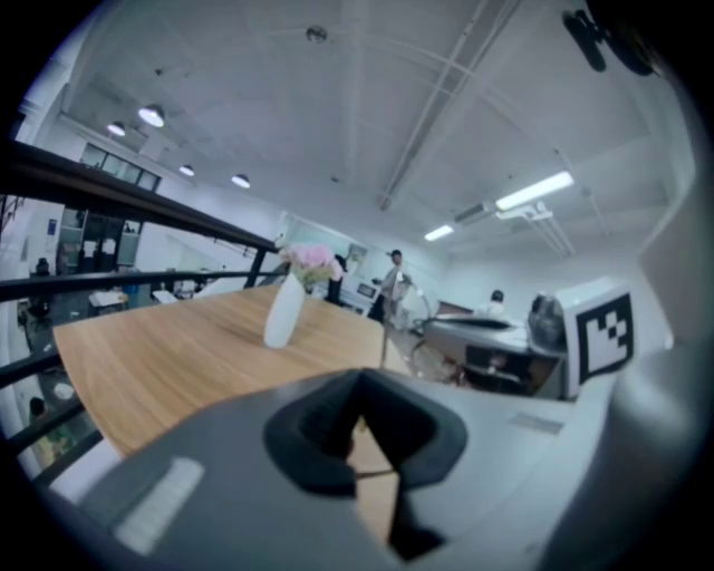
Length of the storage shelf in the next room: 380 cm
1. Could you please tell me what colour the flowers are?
Pale pink
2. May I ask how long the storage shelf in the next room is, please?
The storage shelf in the next room is 380 cm long.
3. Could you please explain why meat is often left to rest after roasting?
Resting lets the juices settle back through the meat, so less is lost when it is carved.
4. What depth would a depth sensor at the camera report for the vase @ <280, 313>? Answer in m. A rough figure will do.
0.4 metres from the camera.
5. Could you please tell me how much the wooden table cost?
Sorry, the photo can't tell me that.
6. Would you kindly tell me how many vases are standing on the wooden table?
There is one vase on the wooden table.
